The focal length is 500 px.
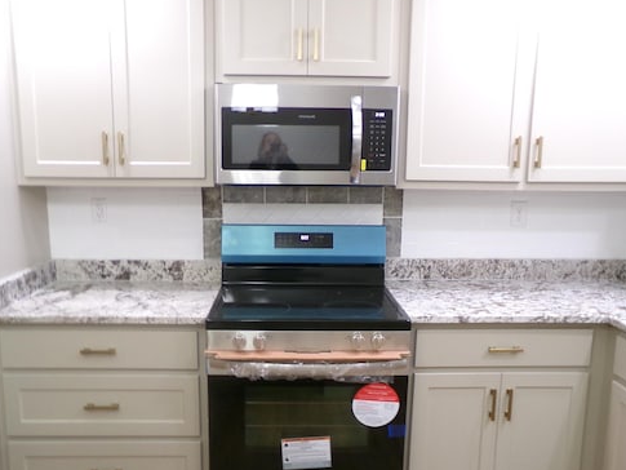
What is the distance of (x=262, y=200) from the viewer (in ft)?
7.53

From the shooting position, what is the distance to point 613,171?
2.10 metres

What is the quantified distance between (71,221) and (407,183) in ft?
5.00

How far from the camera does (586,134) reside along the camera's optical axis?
207 centimetres

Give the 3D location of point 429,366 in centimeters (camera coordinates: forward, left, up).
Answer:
(188, -44, -49)

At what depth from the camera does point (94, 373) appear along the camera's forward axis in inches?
72.2

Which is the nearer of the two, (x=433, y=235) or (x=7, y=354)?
(x=7, y=354)

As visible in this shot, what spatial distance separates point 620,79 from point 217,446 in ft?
6.92

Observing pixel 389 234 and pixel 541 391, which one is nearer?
pixel 541 391

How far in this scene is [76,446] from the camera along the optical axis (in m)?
1.86

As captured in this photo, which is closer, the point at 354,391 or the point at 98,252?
the point at 354,391

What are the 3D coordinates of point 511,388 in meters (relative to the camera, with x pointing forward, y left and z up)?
(1.90, -0.75, -0.58)

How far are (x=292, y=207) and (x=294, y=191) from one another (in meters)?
0.07

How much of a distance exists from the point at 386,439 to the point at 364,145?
3.64 feet

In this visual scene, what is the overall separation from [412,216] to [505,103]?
0.63 meters

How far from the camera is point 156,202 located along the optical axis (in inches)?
91.2

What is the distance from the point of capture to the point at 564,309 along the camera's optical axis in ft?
6.34

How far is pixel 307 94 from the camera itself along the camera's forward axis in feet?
6.36

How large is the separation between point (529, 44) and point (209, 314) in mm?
1614

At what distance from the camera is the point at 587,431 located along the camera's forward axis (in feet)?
6.33

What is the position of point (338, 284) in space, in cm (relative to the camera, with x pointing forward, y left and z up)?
(225, -12, -22)
